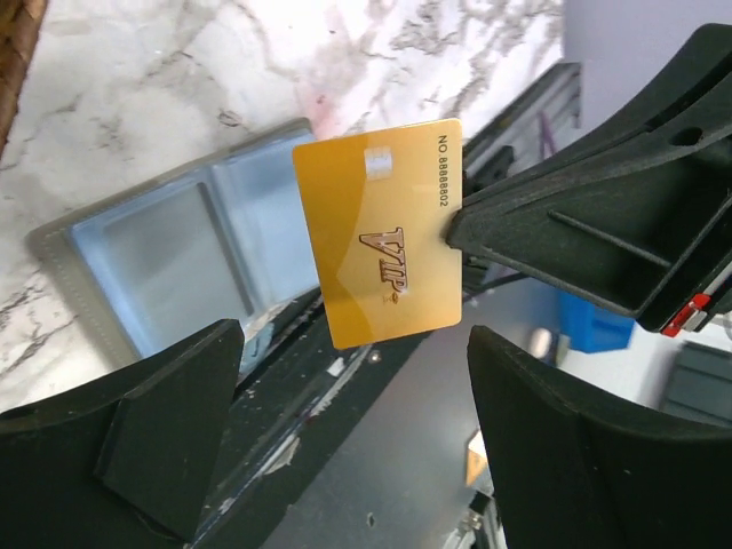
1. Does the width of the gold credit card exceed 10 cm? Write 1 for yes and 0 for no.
0
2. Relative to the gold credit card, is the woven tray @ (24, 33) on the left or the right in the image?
left
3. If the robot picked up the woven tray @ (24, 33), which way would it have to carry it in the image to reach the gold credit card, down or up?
down
